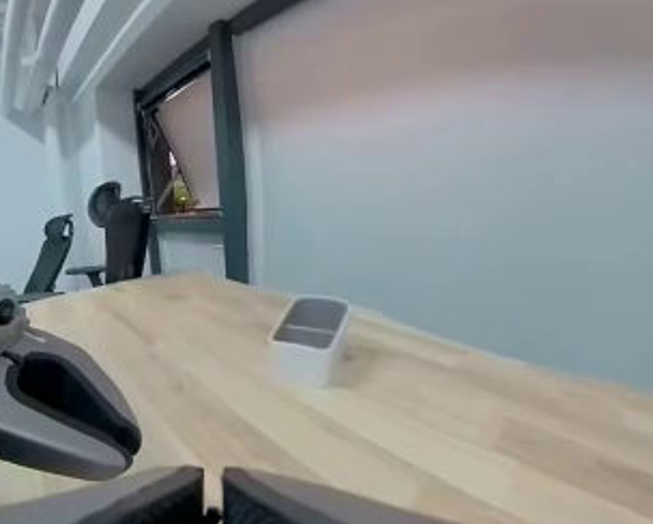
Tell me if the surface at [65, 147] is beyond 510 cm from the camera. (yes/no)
No.
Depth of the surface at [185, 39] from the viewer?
~140.5 cm.
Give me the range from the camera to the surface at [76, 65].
~165.4 cm.
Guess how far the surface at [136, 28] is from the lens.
~124.9 cm.
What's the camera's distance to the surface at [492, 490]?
~27.5 cm.
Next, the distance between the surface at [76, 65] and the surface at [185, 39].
~103.8 cm.
